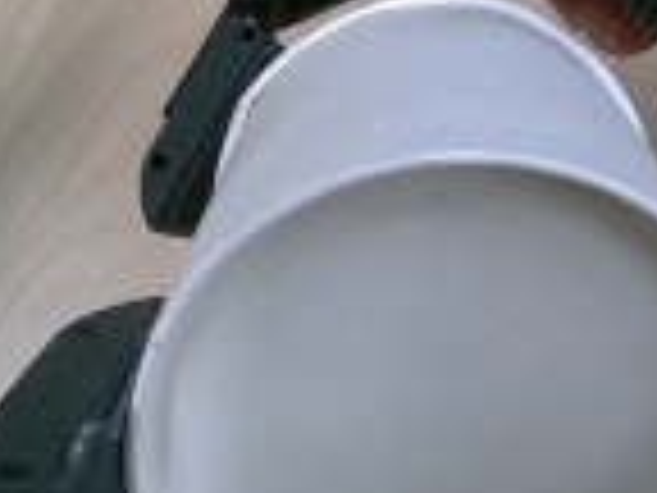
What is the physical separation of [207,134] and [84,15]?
0.402ft

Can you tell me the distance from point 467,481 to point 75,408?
3.2cm

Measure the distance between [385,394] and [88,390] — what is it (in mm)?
25

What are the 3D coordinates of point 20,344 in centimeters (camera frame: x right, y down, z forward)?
(-7.1, 2.3, 22.8)

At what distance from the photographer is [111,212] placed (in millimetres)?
253

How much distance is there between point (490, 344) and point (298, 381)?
1.5cm

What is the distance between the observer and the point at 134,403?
78mm

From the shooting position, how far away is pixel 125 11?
290 mm

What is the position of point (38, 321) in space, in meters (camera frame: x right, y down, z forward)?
(-0.068, 0.018, 0.232)

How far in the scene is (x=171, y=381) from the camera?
3.08 inches

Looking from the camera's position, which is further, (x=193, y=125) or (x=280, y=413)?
(x=193, y=125)

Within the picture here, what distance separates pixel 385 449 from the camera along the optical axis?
0.080 metres

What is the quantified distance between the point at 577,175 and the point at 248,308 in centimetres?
2.7

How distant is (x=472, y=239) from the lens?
74mm

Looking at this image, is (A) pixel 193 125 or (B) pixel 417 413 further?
(A) pixel 193 125

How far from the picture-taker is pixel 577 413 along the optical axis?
7.8 cm

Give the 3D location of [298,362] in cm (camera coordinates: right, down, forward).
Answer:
(-0.2, 0.9, 7.8)

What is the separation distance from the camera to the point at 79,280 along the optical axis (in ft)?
0.790

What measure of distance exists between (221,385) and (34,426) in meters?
0.015

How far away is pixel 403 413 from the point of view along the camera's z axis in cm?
7.9
